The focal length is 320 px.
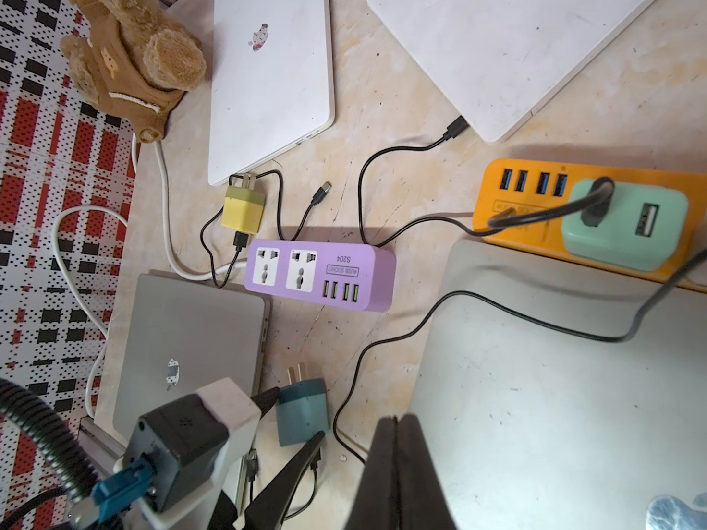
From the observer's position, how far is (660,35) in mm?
173

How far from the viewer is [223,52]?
474 mm

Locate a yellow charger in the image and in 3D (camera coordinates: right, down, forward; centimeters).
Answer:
(242, 209), at (-12.0, -5.8, 37.7)

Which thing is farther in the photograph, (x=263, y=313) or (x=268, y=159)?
(x=268, y=159)

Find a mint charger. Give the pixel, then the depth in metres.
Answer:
[625, 228], 0.116 metres

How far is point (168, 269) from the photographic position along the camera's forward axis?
1.698ft

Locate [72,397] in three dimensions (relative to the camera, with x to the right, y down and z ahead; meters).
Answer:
(-0.468, 0.209, 0.616)

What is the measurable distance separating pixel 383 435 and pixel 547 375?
14.2 cm

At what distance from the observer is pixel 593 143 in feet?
0.621

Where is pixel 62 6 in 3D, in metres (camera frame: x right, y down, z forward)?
(-0.483, -0.407, 0.607)

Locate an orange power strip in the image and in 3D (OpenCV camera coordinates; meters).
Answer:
(529, 202), at (0.107, -0.035, 0.182)

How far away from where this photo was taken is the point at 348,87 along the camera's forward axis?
333 millimetres

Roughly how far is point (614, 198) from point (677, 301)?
0.258 feet

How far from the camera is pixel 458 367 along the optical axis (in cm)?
21.4

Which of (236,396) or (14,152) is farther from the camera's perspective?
(14,152)

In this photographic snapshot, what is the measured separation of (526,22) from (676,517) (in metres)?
0.285

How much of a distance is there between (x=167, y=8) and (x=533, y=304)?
0.838m

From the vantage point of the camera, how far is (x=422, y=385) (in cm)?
22.9

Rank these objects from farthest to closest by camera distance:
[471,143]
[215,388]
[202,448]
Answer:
[471,143]
[215,388]
[202,448]

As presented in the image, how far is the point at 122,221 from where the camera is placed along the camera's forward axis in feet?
2.178
